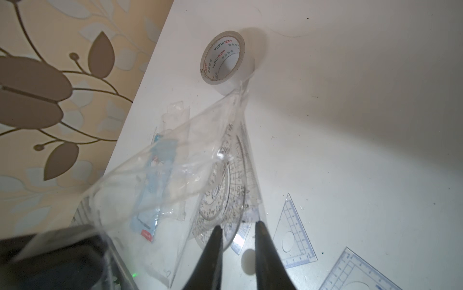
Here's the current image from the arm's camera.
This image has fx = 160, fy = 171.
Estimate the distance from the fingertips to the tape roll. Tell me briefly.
Close to 32.6 centimetres.
